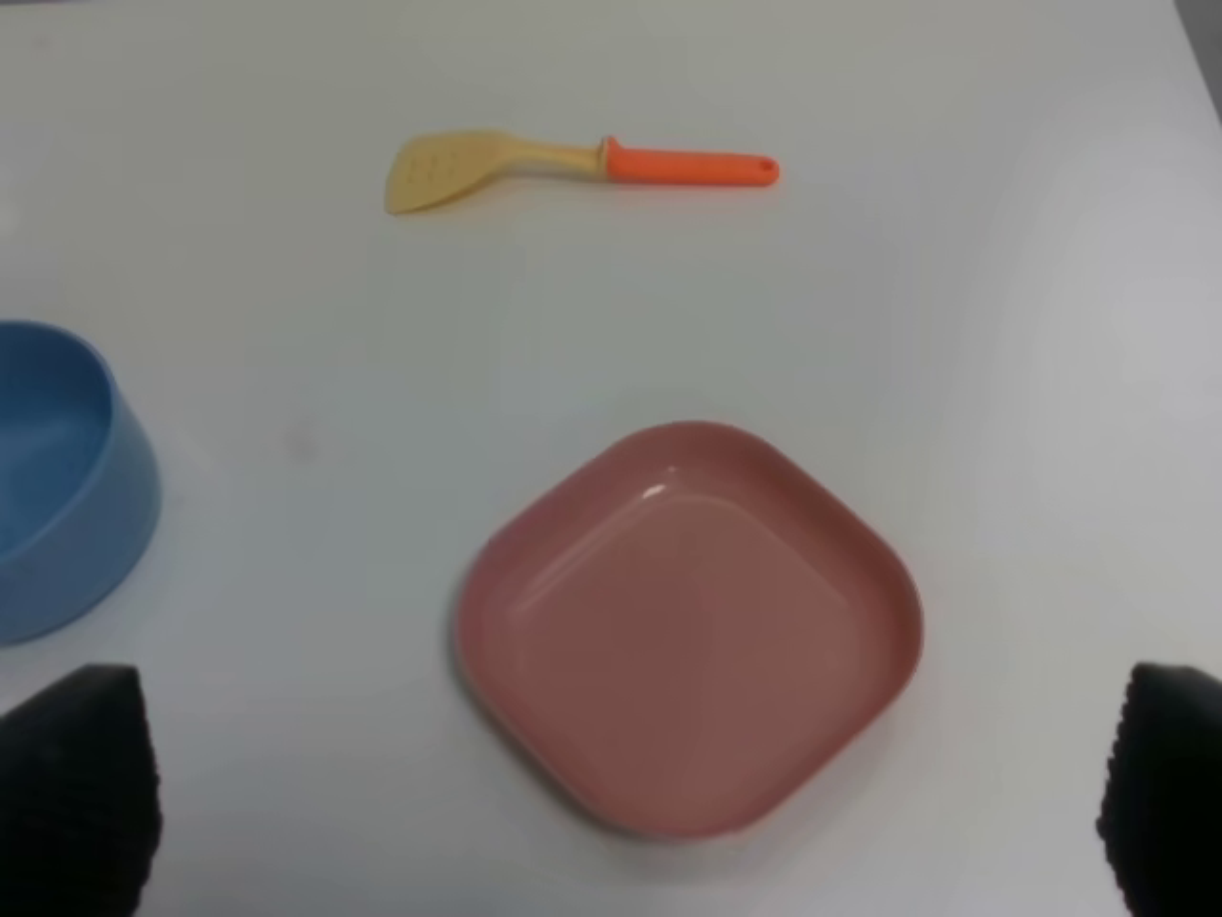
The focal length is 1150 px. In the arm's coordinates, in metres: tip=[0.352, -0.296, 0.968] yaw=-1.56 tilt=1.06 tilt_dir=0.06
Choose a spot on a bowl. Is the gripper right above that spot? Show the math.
Bowl: at (79, 539)
Where the gripper would land: below the image
Gap right in the image ~ -0.201 m
Gap up in the image ~ 0.173 m
Image right, in the arm's axes = (cos(yaw), sin(yaw)) = (cos(-1.56), sin(-1.56)) = (0.011, -1.000)
Image up, in the arm's axes = (-sin(yaw), cos(yaw)) = (1.000, 0.011)
Move = gap right * image right + gap up * image up = -0.201 * (0.011, -1.000) + 0.173 * (1.000, 0.011) = (0.171, 0.203) m
Target = tip + move = (0.352, -0.296) + (0.171, 0.203) = (0.523, -0.093) m
Distance to move = sqrt(0.171**2 + 0.203**2) = 0.265 m
Lined up (within 0.02 m)? 0.265 >= 0.02, so no
